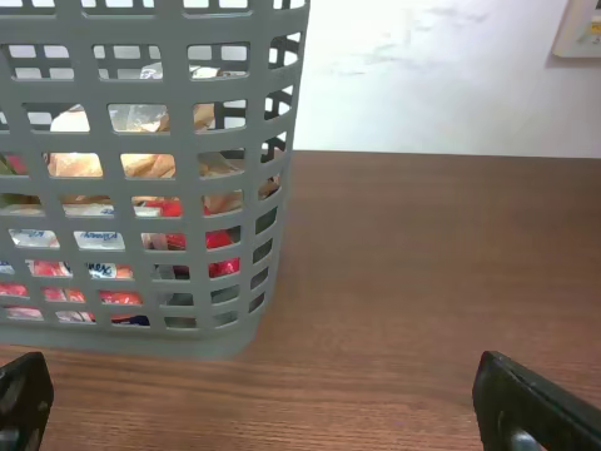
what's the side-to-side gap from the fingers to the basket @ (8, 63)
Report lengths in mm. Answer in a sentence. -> Seen from the wrist camera, the basket is offset from the fingertips by 103 millimeters to the left.
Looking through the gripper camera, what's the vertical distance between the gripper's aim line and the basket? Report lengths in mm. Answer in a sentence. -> The up/down offset of the basket from the tool axis, in the tool frame, is 63 millimeters up.
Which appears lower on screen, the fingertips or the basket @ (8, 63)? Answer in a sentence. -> The fingertips are lower in the photo.
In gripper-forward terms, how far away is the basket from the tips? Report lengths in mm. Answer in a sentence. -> Only counting the approach direction, the basket is forward of the fingertip plane by 98 millimeters.
